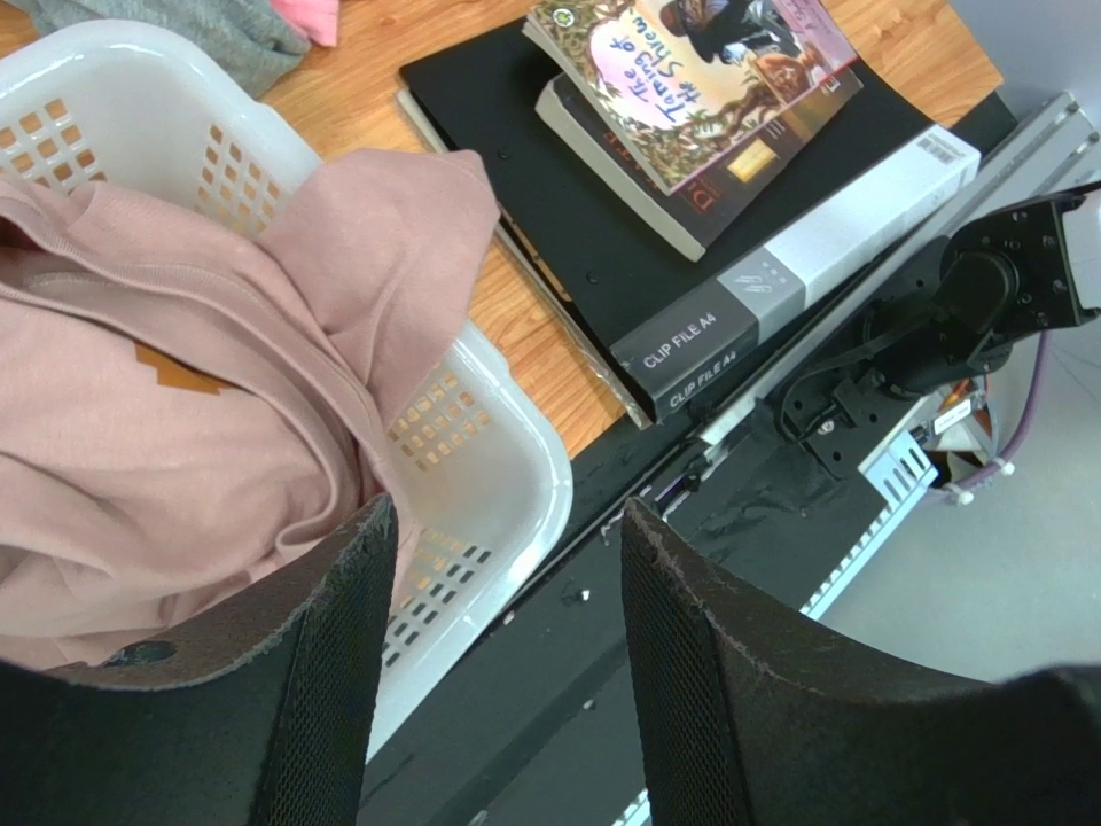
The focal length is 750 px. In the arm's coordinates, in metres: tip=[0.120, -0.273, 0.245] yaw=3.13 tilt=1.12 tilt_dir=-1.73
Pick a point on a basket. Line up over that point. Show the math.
Basket: pixel (512, 451)
Spot straight below the gripper: (368, 558)
Error right in the image ≈ 0.045 m
Error up in the image ≈ 0.041 m
Image right, in the arm's axes = (cos(yaw), sin(yaw)) = (cos(3.13), sin(3.13)) = (-1.000, 0.012)
Image up, in the arm's axes = (-sin(yaw), cos(yaw)) = (-0.012, -1.000)
Move = error right · image right + error up · image up = 0.045 · (-1.000, 0.012) + 0.041 · (-0.012, -1.000) = (-0.045, -0.040) m
Goal = tip + move = (0.120, -0.273) + (-0.045, -0.040) = (0.075, -0.313) m
Length of the move = √((-0.045)² + (-0.040)²) = 0.060 m
Lined up already (within 0.02 m)? 0.060 ≥ 0.02, so no
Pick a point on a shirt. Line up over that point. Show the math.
Shirt: pixel (112, 396)
Spot straight below the gripper: (368, 558)
Error right in the image ≈ -0.100 m
Error up in the image ≈ 0.047 m
Image right, in the arm's axes = (cos(yaw), sin(yaw)) = (cos(3.13), sin(3.13)) = (-1.000, 0.012)
Image up, in the arm's axes = (-sin(yaw), cos(yaw)) = (-0.012, -1.000)
Move = error right · image right + error up · image up = -0.100 · (-1.000, 0.012) + 0.047 · (-0.012, -1.000) = (0.099, -0.048) m
Goal = tip + move = (0.120, -0.273) + (0.099, -0.048) = (0.219, -0.321) m
Length of the move = √(0.099² + (-0.048)²) = 0.110 m
Lined up already (within 0.02 m)? 0.110 ≥ 0.02, so no
